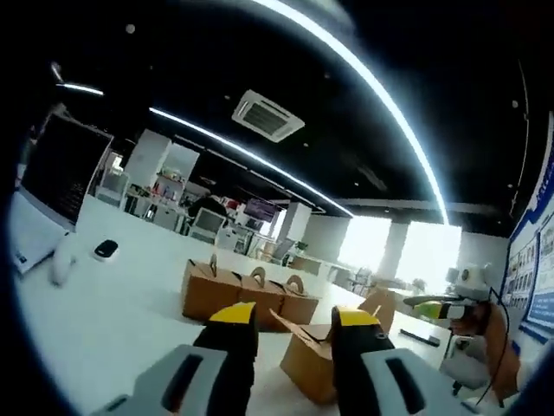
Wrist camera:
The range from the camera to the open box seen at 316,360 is 0.19 m.
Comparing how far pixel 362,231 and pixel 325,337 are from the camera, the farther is pixel 362,231.
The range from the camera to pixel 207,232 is 2.48 m.
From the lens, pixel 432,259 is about 3.25 m away.
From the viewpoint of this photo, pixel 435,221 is 3.45 m away.
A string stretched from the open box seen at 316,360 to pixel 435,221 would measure 4.82 m.
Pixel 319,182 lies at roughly 4.58 m from the camera.
